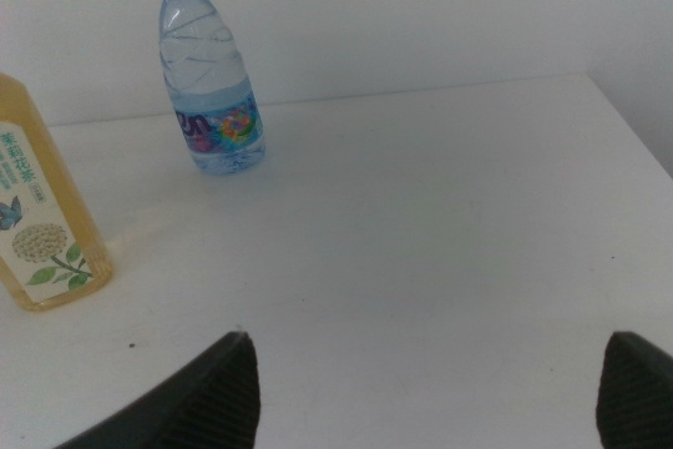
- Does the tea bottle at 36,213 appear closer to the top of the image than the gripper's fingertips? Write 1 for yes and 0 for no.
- 1
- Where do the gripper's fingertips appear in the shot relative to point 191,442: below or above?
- above
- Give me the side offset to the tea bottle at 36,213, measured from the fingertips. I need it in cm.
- left: 22.2 centimeters
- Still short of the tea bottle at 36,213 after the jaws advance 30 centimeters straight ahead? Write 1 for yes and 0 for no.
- 0
